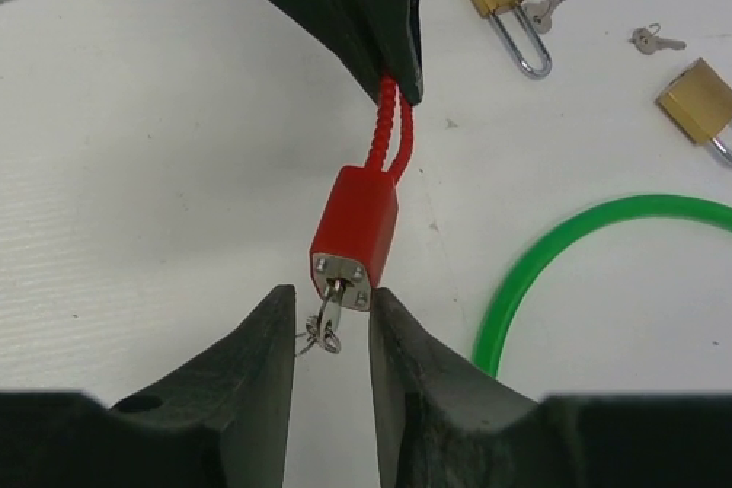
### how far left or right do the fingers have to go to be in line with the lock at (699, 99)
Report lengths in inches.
It comes to 8.9 inches to the right.

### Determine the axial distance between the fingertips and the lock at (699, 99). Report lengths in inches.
Looks like 8.1 inches.

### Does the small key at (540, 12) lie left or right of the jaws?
From what I can see, right.

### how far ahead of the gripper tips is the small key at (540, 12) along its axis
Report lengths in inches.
It's 9.7 inches.

